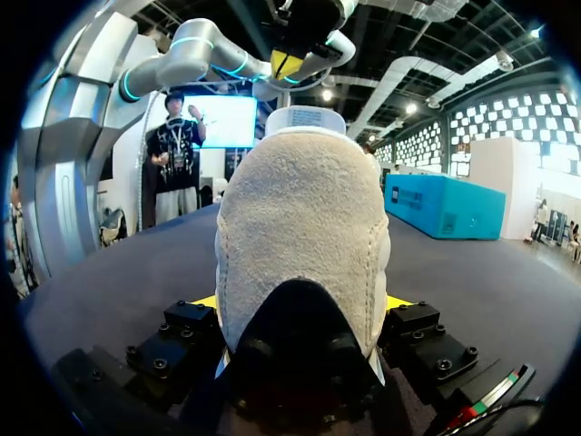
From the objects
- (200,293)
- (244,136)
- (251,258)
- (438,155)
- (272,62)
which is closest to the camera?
(251,258)

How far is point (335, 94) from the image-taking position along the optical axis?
5.31 metres

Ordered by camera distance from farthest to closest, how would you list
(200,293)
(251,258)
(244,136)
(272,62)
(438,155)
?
(438,155) > (244,136) > (272,62) > (200,293) > (251,258)

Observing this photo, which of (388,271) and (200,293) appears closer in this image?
(200,293)

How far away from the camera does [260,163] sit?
0.198 ft

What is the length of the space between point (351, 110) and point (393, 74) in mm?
2668

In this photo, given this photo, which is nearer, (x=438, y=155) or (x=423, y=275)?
(x=423, y=275)

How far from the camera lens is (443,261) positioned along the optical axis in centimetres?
24.3

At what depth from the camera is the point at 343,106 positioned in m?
5.81

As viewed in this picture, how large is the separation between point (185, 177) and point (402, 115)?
7.12 metres

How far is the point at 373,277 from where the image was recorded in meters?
0.06

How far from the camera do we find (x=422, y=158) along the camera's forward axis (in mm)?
5629

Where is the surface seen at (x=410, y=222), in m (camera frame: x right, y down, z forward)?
(0.296, -0.003, 0.469)

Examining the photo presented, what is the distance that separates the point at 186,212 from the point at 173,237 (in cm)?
164.5

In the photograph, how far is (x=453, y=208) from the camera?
0.33m

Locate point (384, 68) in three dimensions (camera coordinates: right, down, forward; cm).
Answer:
(213.8, -407.6, 345.7)

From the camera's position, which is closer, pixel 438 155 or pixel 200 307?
pixel 200 307

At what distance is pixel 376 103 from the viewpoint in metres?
4.93

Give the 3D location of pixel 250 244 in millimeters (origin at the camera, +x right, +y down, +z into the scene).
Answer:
(-17, 7, 59)

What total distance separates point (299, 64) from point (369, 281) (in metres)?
0.26

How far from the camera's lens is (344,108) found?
5.97 metres

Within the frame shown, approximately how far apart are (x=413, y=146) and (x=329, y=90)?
3.69 metres

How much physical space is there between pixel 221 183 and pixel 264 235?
4.24m
